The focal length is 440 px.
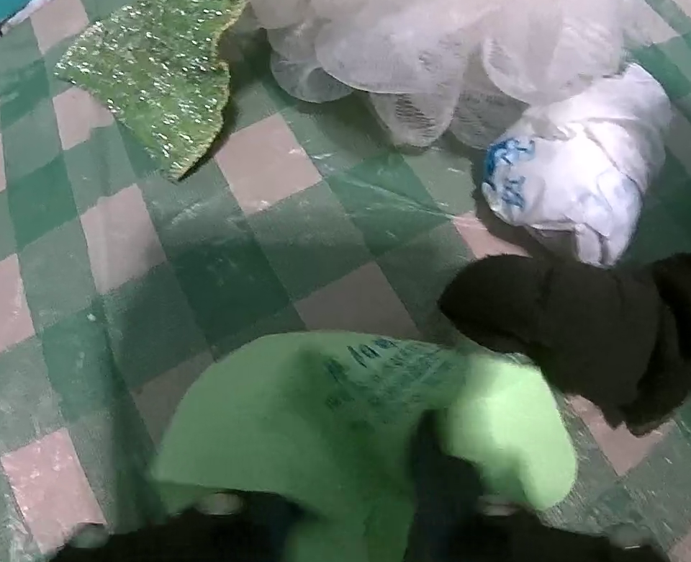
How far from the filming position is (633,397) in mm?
100

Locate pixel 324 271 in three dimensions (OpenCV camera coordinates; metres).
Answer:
(-0.006, -0.003, 0.140)

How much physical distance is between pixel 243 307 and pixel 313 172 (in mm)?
53

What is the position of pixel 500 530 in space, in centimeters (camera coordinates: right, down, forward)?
(2.8, 4.5, 6.8)

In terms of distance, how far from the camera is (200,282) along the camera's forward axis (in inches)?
5.39

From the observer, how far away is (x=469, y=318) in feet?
0.378

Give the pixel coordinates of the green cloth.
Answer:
(314, 420)

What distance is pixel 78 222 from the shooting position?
0.459 ft

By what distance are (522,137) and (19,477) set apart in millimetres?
197

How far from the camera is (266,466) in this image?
8.6 cm

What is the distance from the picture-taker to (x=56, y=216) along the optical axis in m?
0.140

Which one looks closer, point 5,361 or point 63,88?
point 5,361

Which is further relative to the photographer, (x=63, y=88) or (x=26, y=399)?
(x=63, y=88)

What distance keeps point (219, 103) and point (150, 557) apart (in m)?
0.131

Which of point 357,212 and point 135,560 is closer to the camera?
point 135,560

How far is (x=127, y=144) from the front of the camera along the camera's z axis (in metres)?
0.151

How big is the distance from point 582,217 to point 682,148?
116mm

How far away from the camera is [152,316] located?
0.433ft
